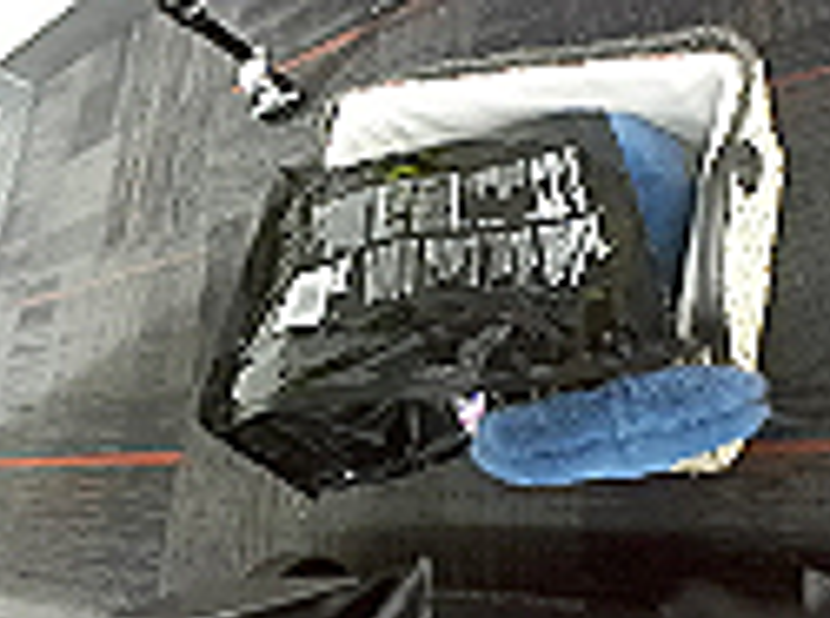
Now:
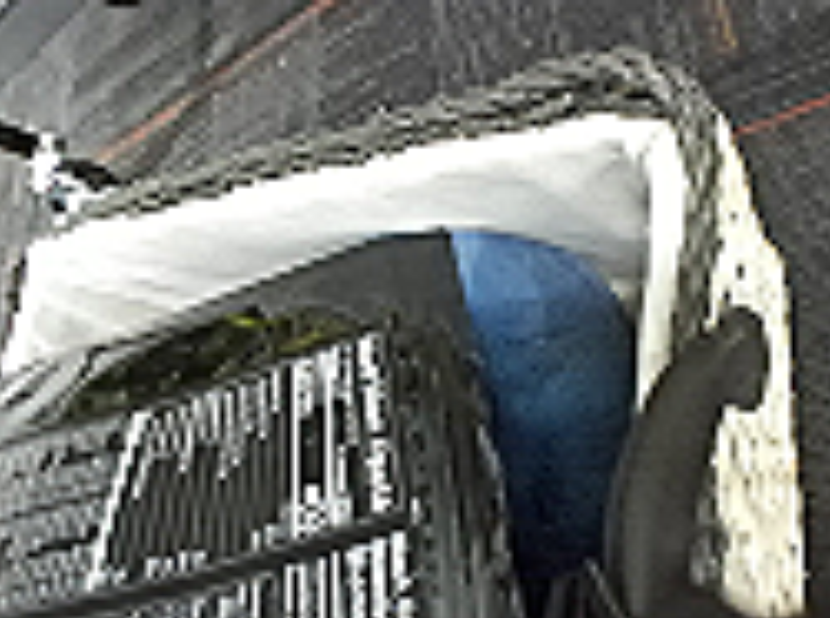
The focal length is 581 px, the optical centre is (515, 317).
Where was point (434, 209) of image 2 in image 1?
[600, 96]
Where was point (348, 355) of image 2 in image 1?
[560, 157]
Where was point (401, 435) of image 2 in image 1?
[591, 186]
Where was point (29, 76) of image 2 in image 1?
out of view
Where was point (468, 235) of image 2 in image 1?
[614, 113]
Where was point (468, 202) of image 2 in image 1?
[625, 96]
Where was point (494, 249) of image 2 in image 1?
[633, 123]
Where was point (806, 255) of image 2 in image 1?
[792, 158]
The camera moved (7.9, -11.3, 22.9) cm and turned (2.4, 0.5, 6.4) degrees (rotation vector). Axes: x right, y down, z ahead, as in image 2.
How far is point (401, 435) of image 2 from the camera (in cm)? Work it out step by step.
Match in image 1: (591, 186)
Lens distortion: small
With the camera's turn undone = (591, 186) rotated by (-2.4, -0.5, -6.4) degrees = (572, 204)
Parallax in y = 204 - 435 = -231 px
Pixels from centre = 204 - 317 = -113 px
Depth = (focal length * move down - pixels from centre * move ahead) / parallax = (581 * (-11.3) - (-113) * 22.9) / (-231) = (-6565.3 - (-2587.7)) / (-231) = -3977.6 / (-231) = 17.2 cm
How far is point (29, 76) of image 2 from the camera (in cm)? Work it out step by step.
Match in image 1: out of view, so can't triangulate
Depth by eye ≈ 95.2 cm
